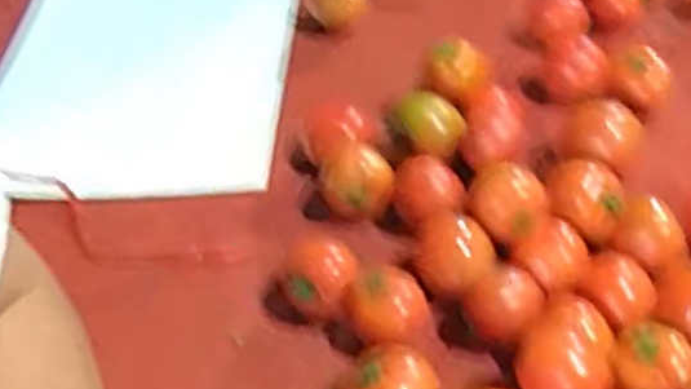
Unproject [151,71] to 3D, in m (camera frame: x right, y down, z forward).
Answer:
(-0.249, -0.161, 1.215)

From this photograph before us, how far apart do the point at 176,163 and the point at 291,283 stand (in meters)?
0.521

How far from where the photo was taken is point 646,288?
704 millimetres

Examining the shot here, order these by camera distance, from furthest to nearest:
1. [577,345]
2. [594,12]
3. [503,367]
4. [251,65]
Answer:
[251,65] > [594,12] > [503,367] > [577,345]

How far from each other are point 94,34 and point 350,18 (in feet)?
1.283

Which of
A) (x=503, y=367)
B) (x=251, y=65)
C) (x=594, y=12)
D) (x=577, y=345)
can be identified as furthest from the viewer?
(x=251, y=65)

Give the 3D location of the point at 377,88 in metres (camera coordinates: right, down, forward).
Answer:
(0.038, -0.124, 1.053)

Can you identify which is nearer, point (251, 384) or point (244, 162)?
point (251, 384)

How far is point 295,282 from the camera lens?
74.9 cm

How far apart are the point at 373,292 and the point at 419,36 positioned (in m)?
0.399

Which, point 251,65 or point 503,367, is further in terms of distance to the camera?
point 251,65

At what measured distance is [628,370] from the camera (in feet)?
2.085

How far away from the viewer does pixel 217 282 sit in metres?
0.793

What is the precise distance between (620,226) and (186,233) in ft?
1.241

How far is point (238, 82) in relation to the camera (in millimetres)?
1187

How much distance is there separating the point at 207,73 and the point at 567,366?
722mm

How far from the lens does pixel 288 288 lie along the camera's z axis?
0.747 m

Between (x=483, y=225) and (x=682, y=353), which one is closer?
(x=682, y=353)

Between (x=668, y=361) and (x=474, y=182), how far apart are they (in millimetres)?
235

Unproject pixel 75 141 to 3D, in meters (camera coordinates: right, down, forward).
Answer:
(-0.349, -0.072, 1.244)

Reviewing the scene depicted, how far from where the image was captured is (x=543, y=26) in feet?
3.116

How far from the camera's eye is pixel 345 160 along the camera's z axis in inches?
31.68

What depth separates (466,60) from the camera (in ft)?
2.736
